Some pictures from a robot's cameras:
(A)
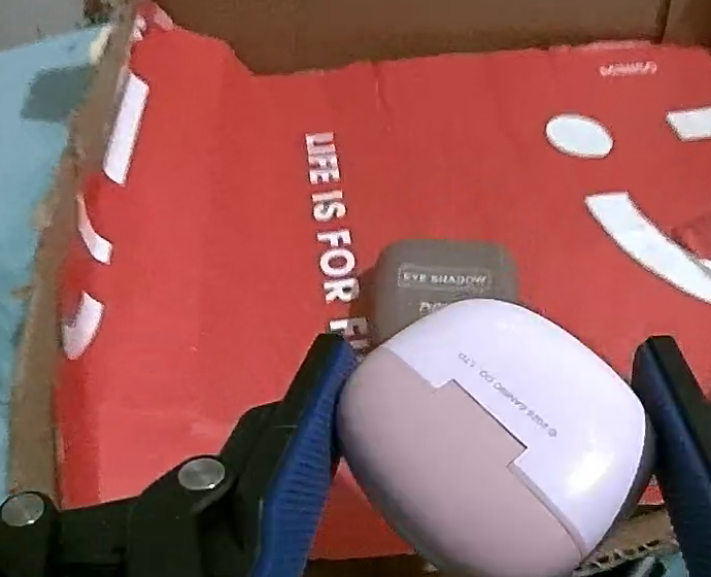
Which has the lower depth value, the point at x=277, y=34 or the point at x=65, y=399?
point at x=65, y=399
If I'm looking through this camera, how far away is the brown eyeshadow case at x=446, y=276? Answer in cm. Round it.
20
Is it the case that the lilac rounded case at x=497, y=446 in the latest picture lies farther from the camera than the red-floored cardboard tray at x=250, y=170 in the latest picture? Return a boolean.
False
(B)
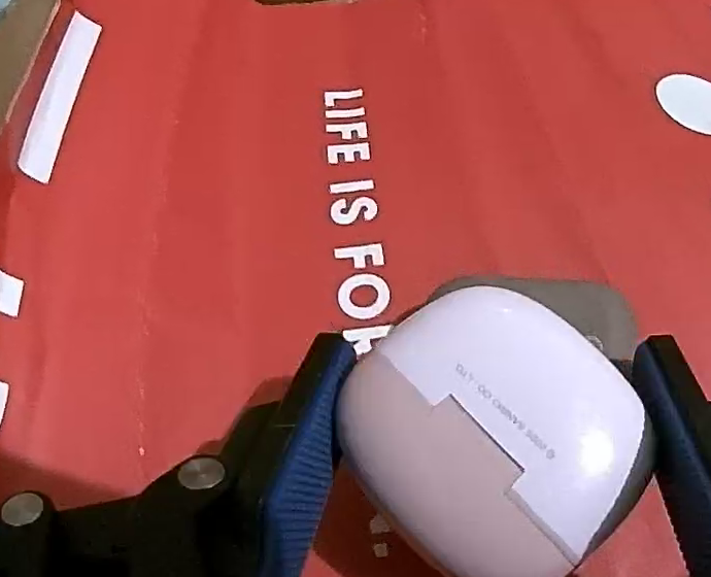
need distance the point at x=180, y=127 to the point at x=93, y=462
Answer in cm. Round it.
10
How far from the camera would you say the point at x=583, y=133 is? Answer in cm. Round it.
18
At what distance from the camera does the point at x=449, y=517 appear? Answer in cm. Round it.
9
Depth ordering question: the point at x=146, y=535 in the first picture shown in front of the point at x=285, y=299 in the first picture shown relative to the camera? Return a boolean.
True
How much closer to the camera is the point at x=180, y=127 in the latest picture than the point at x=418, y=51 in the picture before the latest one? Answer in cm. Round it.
14
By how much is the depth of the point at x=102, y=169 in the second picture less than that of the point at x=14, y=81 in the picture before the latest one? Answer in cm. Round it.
19
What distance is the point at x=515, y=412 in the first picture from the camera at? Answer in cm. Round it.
9
